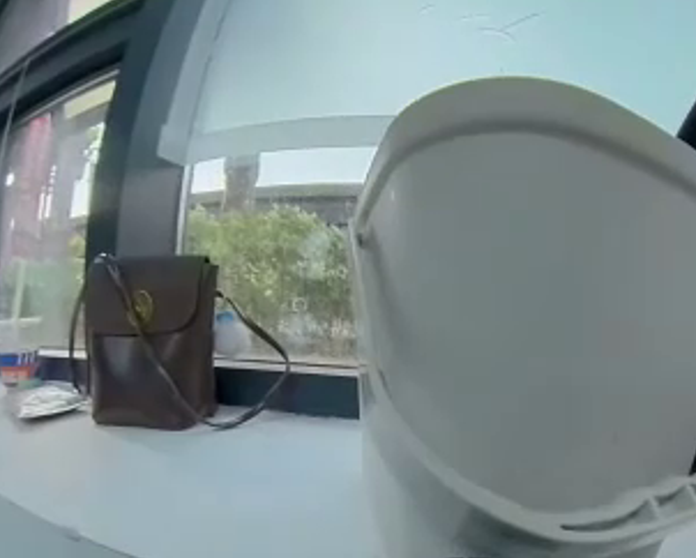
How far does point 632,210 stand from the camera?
0.086m

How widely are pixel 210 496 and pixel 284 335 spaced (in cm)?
32.0

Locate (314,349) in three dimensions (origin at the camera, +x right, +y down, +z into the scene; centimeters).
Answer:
(-5.1, 10.0, 51.7)

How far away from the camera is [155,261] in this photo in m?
0.416

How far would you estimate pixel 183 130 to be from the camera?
0.587 meters

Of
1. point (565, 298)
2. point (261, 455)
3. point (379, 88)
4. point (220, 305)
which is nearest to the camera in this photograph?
point (565, 298)

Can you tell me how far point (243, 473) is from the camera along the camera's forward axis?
0.852 ft

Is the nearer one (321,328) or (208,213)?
(321,328)

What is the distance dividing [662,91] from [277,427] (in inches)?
28.09

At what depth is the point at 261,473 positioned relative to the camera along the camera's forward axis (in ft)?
0.851

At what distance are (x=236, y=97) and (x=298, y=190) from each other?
7.91 inches

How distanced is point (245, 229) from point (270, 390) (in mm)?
259

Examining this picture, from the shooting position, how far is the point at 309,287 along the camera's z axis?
531mm

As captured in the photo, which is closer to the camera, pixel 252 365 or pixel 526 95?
pixel 526 95

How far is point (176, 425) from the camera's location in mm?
363

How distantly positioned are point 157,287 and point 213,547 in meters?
0.307

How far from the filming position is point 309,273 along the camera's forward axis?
1.750 feet

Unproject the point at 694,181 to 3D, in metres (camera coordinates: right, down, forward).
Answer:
(0.104, -0.041, 0.080)

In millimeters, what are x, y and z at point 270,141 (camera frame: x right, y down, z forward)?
(-118, -205, 553)

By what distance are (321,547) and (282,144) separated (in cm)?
52.3

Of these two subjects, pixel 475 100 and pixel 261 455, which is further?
pixel 261 455

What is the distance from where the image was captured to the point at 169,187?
57.2cm

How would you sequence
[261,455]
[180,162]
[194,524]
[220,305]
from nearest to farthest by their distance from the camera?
[194,524]
[261,455]
[220,305]
[180,162]
